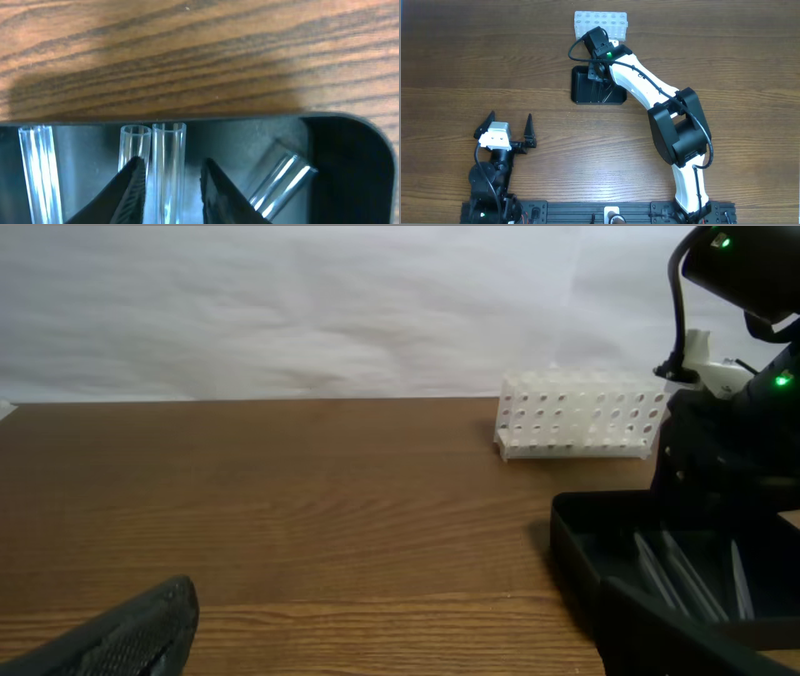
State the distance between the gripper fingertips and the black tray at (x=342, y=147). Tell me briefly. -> Looks like 7.4 cm.
